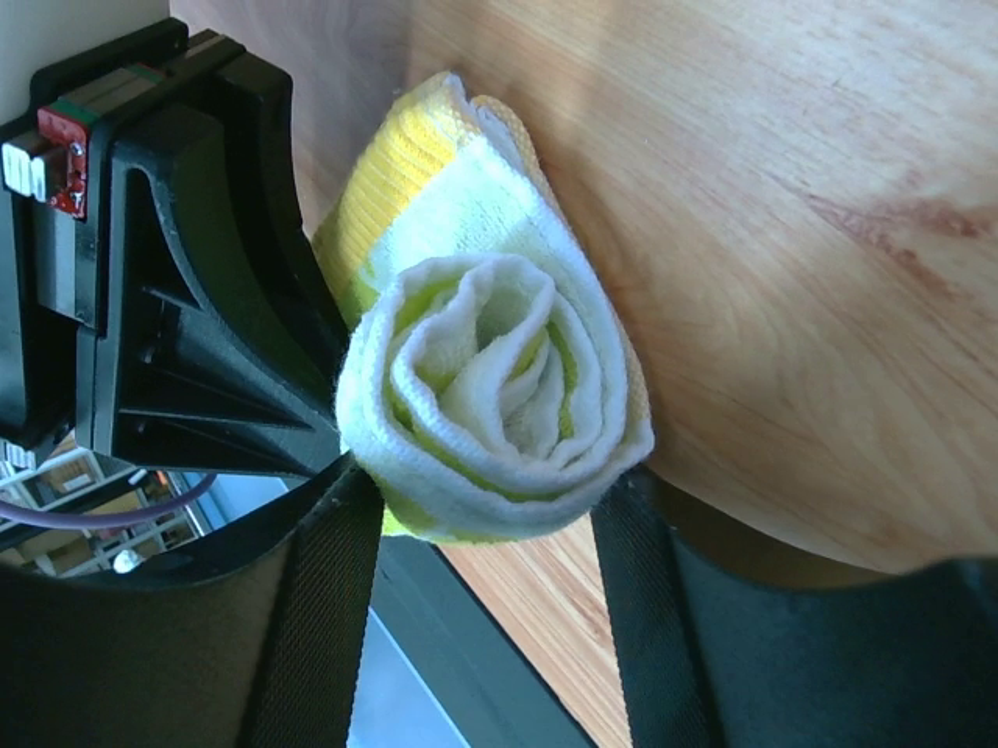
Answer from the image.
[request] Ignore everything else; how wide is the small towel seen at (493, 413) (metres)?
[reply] approximately 0.053 m
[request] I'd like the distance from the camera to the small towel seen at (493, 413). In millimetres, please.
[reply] approximately 109 mm
